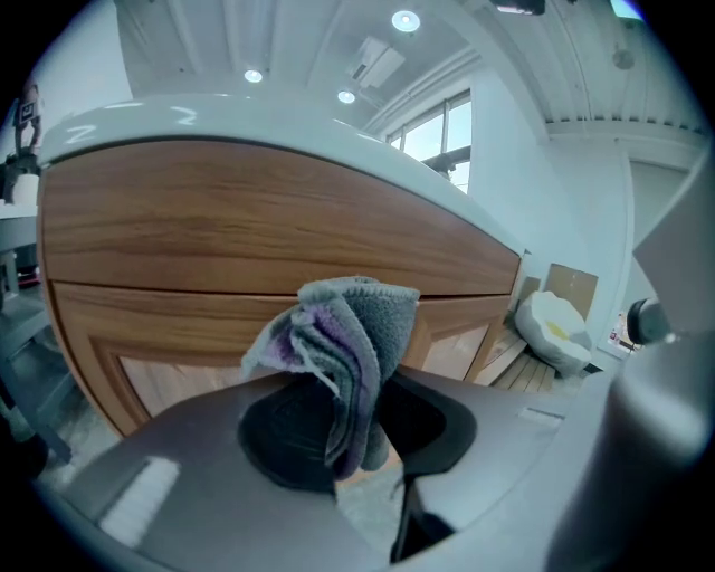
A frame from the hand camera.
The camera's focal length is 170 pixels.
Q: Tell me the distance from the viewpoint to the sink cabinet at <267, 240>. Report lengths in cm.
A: 7.5 cm
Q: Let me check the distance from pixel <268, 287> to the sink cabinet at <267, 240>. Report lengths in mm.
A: 24 mm
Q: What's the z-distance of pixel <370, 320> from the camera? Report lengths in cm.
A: 7.5 cm
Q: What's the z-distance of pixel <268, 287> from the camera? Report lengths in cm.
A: 8.2 cm
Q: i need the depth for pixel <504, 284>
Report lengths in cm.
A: 23.1 cm
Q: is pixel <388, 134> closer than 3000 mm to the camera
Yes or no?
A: no
